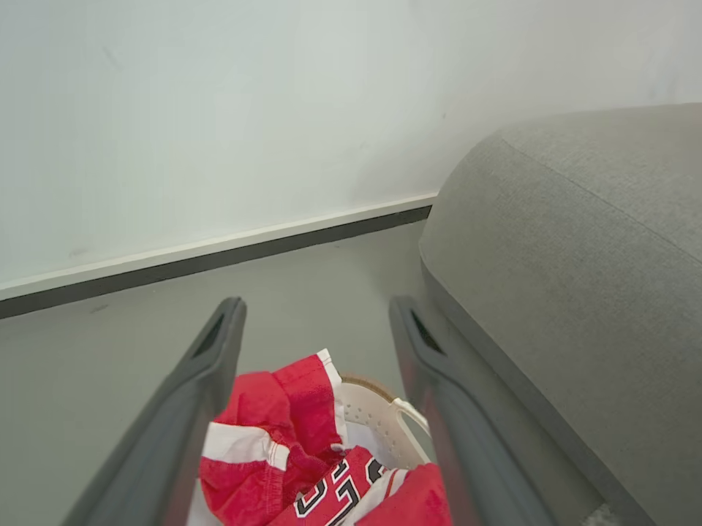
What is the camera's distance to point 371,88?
2.011 feet

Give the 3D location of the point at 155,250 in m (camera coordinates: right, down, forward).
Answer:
(-0.343, -0.023, 0.594)

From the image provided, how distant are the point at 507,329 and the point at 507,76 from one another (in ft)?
1.75

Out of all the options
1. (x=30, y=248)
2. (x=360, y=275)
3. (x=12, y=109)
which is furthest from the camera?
(x=360, y=275)

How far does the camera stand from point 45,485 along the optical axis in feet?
1.21

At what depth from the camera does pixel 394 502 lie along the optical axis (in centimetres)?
28.9

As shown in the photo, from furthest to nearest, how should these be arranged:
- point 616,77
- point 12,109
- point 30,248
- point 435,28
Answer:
point 616,77 > point 435,28 > point 30,248 > point 12,109

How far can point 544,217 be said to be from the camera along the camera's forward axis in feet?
1.41

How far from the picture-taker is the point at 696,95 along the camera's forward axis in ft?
3.84

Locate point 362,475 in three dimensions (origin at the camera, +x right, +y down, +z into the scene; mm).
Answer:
(11, 208, 343)

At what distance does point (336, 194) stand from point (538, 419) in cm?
50.4

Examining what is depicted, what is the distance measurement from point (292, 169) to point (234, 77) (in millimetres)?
181

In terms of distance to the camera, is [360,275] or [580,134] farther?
[360,275]

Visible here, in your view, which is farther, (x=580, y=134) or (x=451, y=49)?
(x=451, y=49)

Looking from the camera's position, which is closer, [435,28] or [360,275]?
[435,28]

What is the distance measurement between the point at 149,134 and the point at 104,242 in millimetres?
198

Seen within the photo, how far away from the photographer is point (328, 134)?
2.061 feet

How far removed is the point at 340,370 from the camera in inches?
22.14

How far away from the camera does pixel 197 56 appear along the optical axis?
452 mm

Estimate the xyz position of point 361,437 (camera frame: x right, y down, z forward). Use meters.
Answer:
(0.013, 0.209, 0.423)

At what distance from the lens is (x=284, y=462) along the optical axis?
322 millimetres

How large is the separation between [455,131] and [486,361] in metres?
0.47

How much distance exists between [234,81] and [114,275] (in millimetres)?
383
